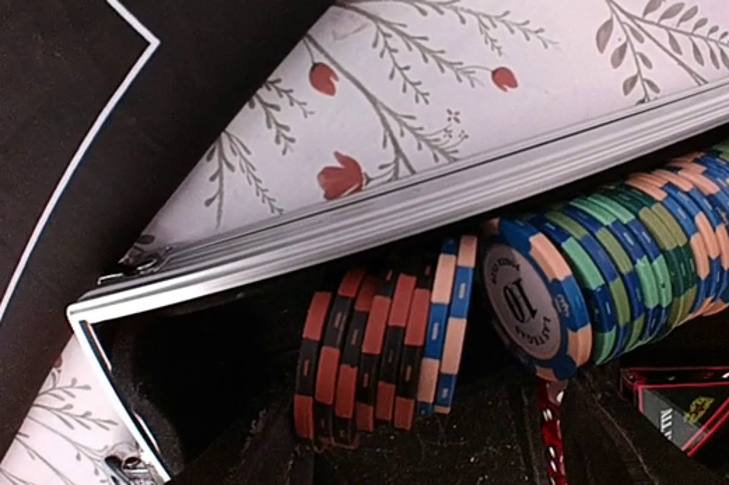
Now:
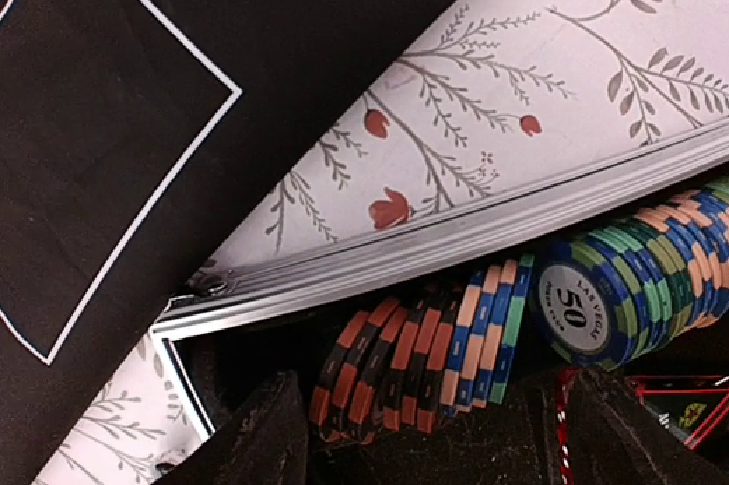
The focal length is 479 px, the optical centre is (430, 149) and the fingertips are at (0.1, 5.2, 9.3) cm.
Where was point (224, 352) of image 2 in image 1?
[146, 337]
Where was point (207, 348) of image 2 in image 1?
[130, 332]
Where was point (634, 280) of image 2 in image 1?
[624, 257]
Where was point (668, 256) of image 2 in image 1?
[665, 229]
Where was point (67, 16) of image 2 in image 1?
out of view
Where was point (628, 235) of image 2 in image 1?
[617, 203]
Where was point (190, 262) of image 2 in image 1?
[119, 237]
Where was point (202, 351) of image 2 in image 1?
[122, 335]
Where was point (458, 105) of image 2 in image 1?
[418, 56]
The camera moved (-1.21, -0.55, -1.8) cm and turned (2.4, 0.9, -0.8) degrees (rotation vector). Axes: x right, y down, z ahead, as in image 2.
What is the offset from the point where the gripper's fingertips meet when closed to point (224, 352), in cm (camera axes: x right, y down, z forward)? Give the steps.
In image 1: (146, 337)
Lens distortion: too large to triangulate
Depth ≈ 9.3 cm
Right of the camera ≈ -4.6 cm
Down from the camera ≈ 4.5 cm
From the fingertips = (right, down, depth) − fingertips = (-4.6, 4.5, 9.3) − (0.1, 5.2, 9.3) = (-4.7, -0.7, 0.0) cm
Between the fingers? maybe
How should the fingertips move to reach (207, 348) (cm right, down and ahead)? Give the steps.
In image 1: (130, 332)
Lens distortion: too large to triangulate
Depth ≈ 9.1 cm
Right of the camera ≈ -4.9 cm
Down from the camera ≈ 4.4 cm
From the fingertips = (right, down, depth) − fingertips = (-4.9, 4.4, 9.1) − (0.1, 5.2, 9.3) = (-5.0, -0.8, -0.2) cm
Between the fingers? maybe
